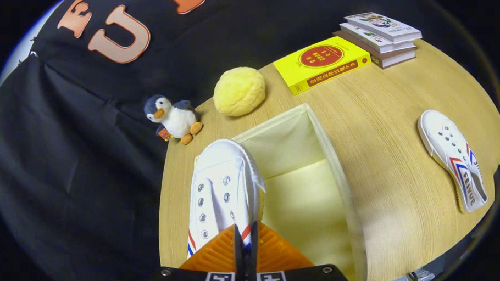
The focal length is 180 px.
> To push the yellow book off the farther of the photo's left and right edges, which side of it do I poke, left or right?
right
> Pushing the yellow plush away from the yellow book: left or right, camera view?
left
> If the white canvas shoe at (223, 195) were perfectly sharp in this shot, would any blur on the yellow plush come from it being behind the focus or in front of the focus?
behind the focus
